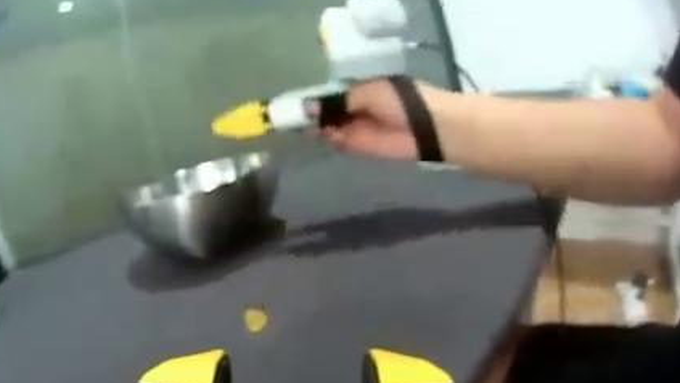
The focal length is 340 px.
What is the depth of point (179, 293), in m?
0.304
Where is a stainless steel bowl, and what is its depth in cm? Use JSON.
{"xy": [188, 214], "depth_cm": 30.6}
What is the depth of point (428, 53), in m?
1.359
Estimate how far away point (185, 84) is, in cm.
76.4
